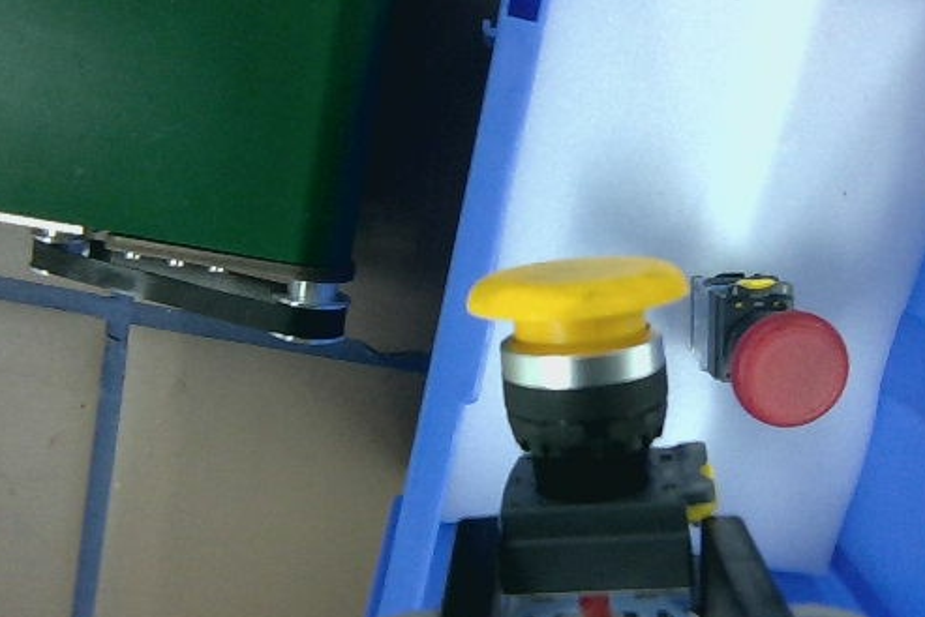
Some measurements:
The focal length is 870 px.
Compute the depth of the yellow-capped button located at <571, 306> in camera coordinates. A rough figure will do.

149 mm

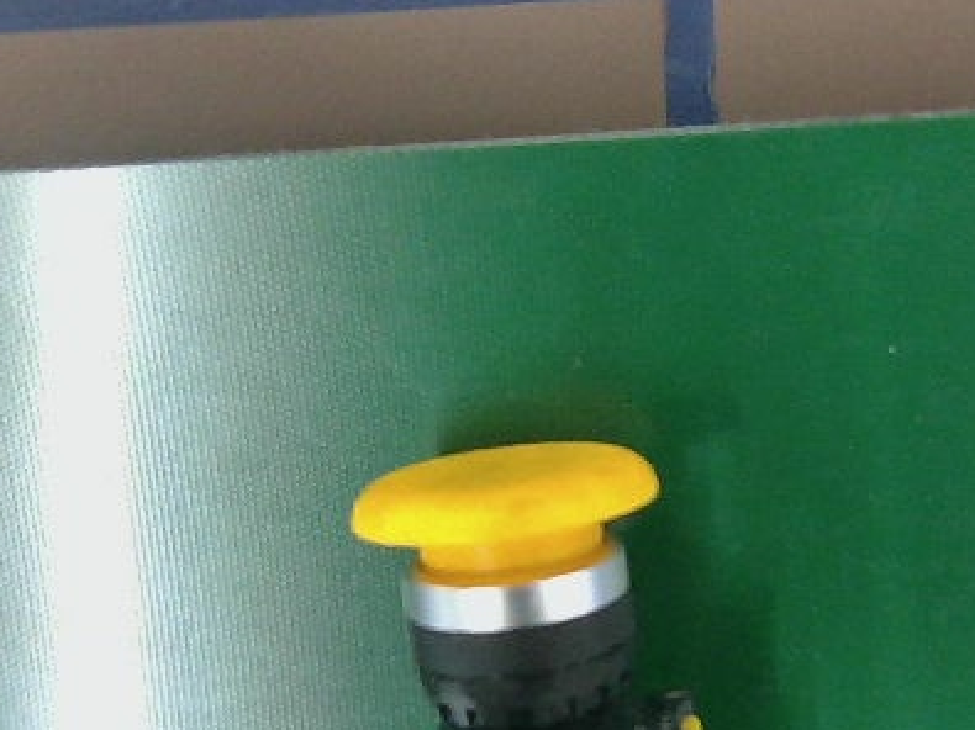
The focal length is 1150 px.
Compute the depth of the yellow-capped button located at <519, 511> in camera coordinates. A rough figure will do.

144 mm

